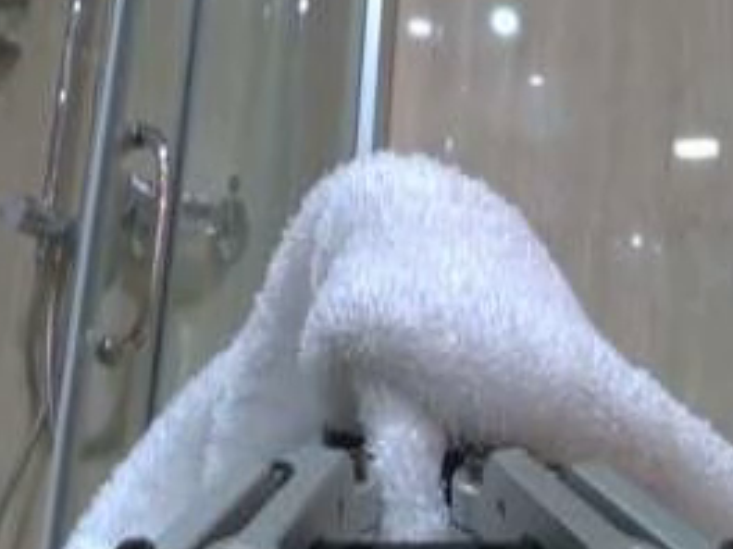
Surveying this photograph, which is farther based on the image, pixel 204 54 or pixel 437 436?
pixel 204 54

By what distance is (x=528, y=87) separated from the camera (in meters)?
1.125

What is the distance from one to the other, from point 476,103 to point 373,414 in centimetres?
99.3

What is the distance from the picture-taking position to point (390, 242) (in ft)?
0.650

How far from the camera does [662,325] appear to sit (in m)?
1.028

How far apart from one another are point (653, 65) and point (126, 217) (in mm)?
628

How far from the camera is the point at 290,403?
0.204m

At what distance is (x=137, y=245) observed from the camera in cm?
82.3

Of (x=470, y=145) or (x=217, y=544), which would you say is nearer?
(x=217, y=544)

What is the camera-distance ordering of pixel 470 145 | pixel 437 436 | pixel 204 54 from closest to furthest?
pixel 437 436 → pixel 204 54 → pixel 470 145

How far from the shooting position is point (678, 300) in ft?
3.360

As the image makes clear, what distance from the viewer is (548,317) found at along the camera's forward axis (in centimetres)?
18.7

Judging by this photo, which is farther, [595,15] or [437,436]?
[595,15]

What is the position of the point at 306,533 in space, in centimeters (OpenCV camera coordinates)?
(-1.0, 3.1, 15.0)

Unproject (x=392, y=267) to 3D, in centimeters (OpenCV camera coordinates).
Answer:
(0.5, -0.1, 19.2)

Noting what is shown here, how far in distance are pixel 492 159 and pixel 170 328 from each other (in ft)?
1.601

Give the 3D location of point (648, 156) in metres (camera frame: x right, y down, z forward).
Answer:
(0.328, -0.105, 1.055)

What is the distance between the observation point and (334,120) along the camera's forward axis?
3.858 ft

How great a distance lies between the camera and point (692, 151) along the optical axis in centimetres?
103.6

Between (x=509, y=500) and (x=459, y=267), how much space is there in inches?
1.77

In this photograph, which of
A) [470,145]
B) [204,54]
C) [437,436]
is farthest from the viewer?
[470,145]

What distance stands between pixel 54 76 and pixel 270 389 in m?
1.345

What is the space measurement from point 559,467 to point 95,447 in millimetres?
679
